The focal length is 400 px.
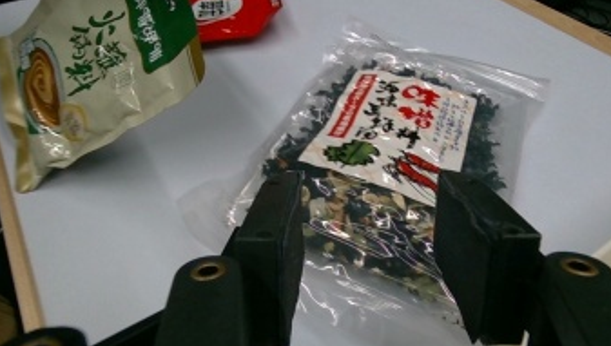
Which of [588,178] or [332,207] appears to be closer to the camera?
[332,207]

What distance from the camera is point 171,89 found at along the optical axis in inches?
9.31

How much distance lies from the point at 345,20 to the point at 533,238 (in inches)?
15.40

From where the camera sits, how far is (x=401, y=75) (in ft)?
1.07

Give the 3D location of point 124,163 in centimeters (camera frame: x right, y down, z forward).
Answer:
(-13.2, -0.7, 29.8)

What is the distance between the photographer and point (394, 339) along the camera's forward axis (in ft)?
0.67

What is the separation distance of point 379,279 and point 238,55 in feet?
0.86

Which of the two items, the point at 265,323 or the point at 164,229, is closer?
the point at 265,323

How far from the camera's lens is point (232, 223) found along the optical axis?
25.1 cm

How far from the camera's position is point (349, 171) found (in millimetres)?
247

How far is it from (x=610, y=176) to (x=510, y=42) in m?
0.18

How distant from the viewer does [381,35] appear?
0.40 metres

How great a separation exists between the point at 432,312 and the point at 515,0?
42.7cm

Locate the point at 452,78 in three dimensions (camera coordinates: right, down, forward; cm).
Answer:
(12.5, -8.0, 32.7)

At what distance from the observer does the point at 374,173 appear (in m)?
0.25

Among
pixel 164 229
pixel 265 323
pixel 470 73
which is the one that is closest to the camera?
pixel 265 323

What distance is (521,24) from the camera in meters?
0.41

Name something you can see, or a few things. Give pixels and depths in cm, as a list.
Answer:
- pouch [89, 57]: 26.1 cm
